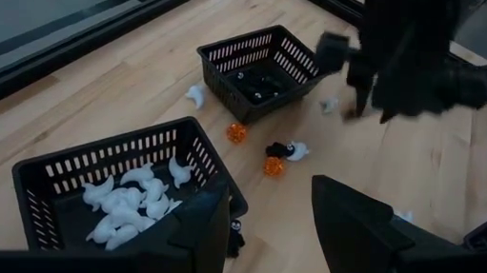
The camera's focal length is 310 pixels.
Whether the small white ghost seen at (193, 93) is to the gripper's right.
no
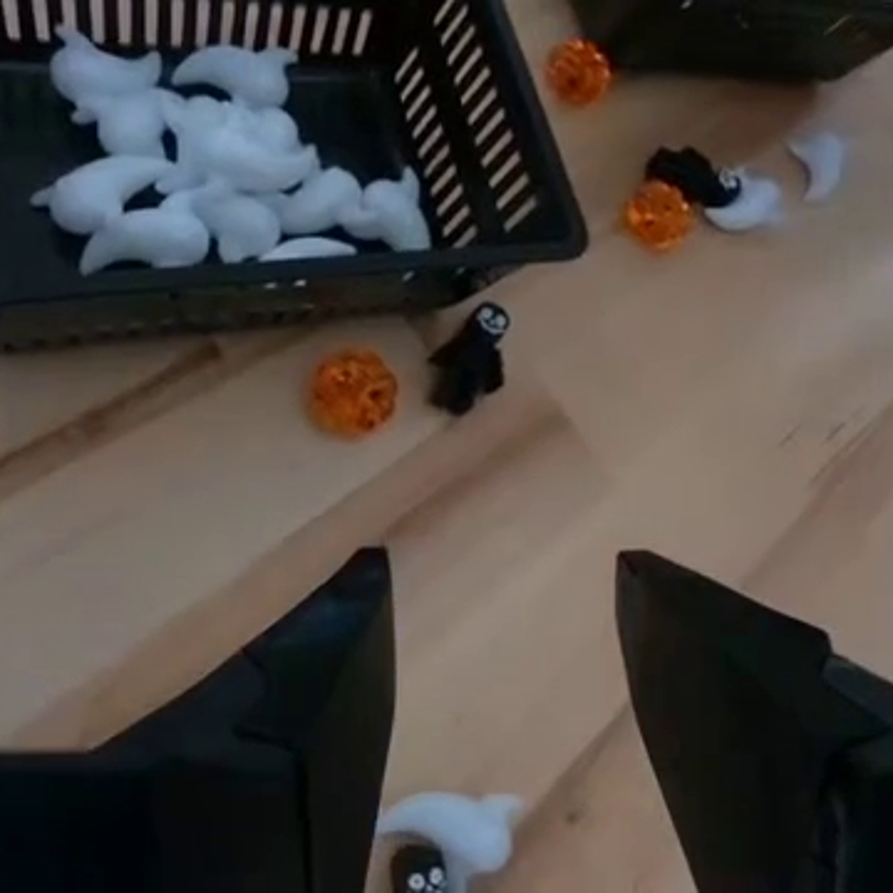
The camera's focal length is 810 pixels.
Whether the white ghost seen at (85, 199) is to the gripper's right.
no
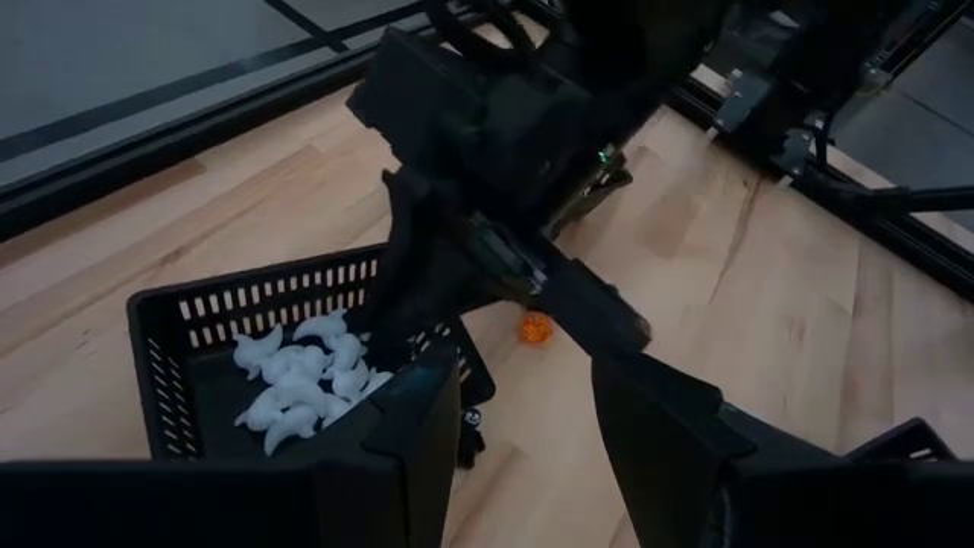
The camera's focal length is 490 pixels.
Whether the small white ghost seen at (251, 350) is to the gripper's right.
no
